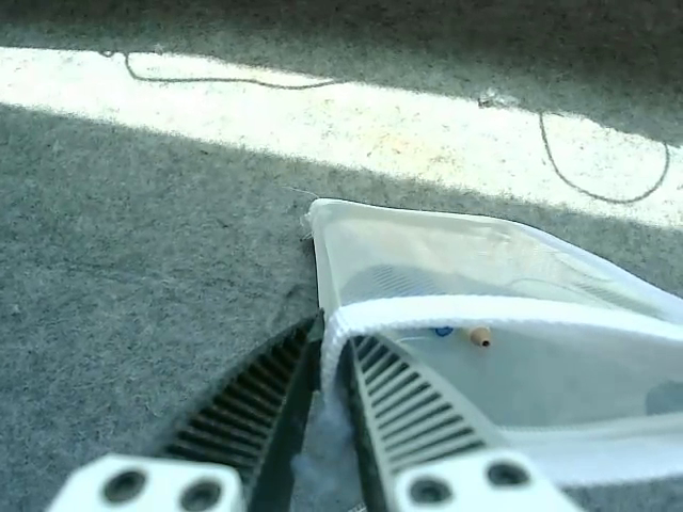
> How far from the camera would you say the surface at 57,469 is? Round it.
Around 27 centimetres
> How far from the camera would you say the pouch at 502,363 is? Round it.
Around 26 centimetres
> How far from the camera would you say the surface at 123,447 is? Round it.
Around 27 centimetres
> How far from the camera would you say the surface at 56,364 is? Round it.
Around 29 centimetres
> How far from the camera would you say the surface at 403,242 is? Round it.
Around 29 centimetres
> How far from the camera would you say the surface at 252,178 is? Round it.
Around 33 centimetres
